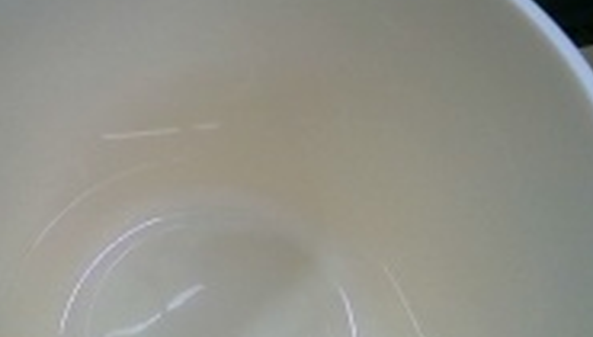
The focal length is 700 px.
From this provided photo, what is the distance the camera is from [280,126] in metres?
0.112

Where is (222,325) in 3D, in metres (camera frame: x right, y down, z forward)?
(-0.012, 0.025, 0.113)

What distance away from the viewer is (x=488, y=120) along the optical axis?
94 mm

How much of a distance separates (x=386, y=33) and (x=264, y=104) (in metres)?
0.022

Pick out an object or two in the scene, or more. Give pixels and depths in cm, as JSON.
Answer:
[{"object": "cream paper cup", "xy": [251, 210], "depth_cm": 12.2}]

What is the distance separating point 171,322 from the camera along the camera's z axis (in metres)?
0.111

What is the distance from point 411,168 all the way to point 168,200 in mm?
41

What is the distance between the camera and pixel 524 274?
0.090 m

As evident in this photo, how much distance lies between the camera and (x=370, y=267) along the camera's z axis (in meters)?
0.113

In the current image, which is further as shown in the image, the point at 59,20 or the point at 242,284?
the point at 242,284

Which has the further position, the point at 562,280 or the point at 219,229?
the point at 219,229

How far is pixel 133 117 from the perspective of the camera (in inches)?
4.08

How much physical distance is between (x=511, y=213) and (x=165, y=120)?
50 millimetres

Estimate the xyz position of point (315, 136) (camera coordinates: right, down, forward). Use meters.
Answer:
(0.003, -0.005, 0.112)

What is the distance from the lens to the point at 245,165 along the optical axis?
0.387ft

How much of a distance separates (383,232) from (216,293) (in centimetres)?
2.9

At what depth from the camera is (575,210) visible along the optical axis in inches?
3.35
